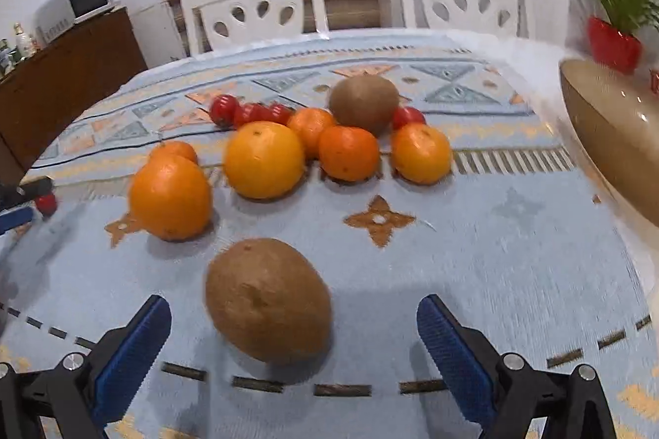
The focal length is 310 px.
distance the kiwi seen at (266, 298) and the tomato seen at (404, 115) 176 millimetres
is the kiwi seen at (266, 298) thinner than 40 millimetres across No
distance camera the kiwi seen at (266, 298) 113 millimetres
